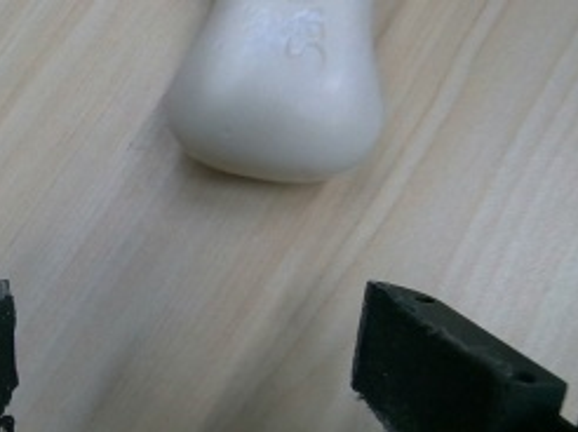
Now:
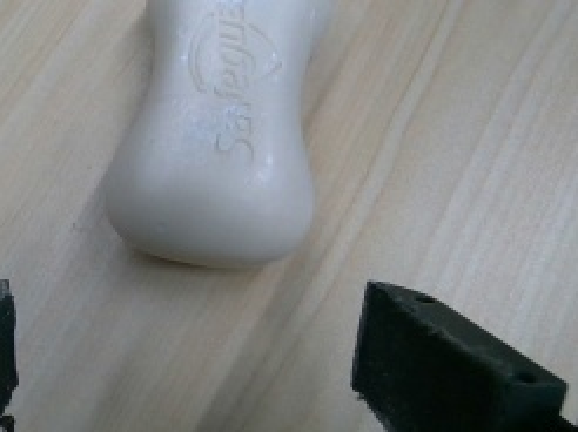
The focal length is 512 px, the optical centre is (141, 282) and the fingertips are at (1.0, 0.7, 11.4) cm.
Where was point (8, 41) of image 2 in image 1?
out of view
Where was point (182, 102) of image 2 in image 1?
[252, 7]
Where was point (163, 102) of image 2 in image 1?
[231, 9]
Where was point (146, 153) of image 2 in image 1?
[214, 58]
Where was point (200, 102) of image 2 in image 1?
[272, 6]
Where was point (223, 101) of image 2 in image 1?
[295, 6]
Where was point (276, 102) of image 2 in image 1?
[349, 7]
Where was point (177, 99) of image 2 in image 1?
[247, 5]
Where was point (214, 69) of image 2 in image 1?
out of view
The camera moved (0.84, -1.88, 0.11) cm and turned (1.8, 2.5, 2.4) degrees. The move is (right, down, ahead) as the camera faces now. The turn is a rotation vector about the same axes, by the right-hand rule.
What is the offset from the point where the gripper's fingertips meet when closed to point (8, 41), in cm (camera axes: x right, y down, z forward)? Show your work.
Match in image 1: out of view, so can't triangulate
Depth ≈ 16.8 cm
Right of the camera = (x − centre x) × depth ÷ focal length = (8 − 141) × 16.8 ÷ 512 = -4.4 cm
Down from the camera = (y − centre y) × depth ÷ focal length = (41 − 282) × 16.8 ÷ 512 = -7.9 cm
From the fingertips = (right, down, depth) − fingertips = (-4.4, -7.9, 16.8) − (1.0, 0.7, 11.4) = (-5.4, -8.6, 5.4) cm
Between the fingers? no
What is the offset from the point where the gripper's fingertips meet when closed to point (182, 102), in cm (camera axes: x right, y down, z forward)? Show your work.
Match in image 1: (252, 7)
Lens distortion: small
With the camera's turn undone = (252, 7) rotated by (-1.8, -2.5, -2.4) degrees = (216, 26)
Disparity in y = 26 − 102 = -76 px
Pixels from centre = 26 − 282 = -256 px
Depth = (focal length × move down − pixels from centre × move ahead) ÷ disparity = (512 × (-1.88) − (-256) × 0.11) ÷ (-76) = (-962.56 − (-28.16)) ÷ (-76) = -934.4 ÷ (-76) = 12.3 cm
Right of the camera = (x − centre x) × depth ÷ focal length = (182 − 141) × 12.3 ÷ 512 = 1.0 cm
Down from the camera = (y − centre y) × depth ÷ focal length = (102 − 282) × 12.3 ÷ 512 = -4.3 cm
From the fingertips = (right, down, depth) − fingertips = (1.0, -4.3, 12.3) − (1.0, 0.7, 11.4) = (0.0, -5.0, 0.9) cm
Between the fingers? no
